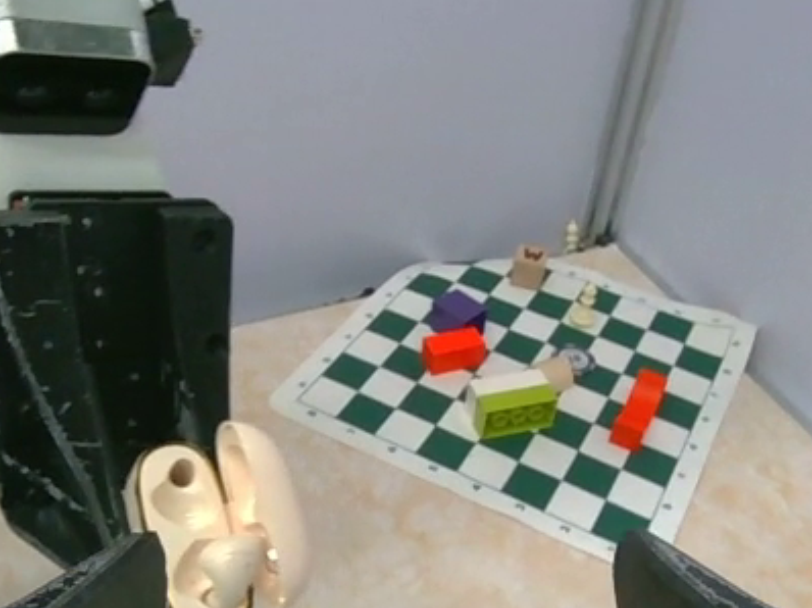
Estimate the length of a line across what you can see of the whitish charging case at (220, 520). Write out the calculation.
Actual span ≈ 4.5 cm
Edges: (188, 445), (254, 599)
Span in pixels = √((254 − 188)² + (599 − 445)²) = 168 px
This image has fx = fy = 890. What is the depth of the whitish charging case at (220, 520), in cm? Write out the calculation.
Distance from the camera = focal length × actual span / span in pixels = 890 × 4.5 / 168 = 23.8 cm
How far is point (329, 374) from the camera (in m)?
0.76
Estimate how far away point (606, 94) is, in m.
0.88
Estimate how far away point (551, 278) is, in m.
0.88
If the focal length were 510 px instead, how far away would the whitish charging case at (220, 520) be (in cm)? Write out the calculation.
Distance from the camera = focal length × actual span / span in pixels = 510 × 4.5 / 168 = 13.7 cm
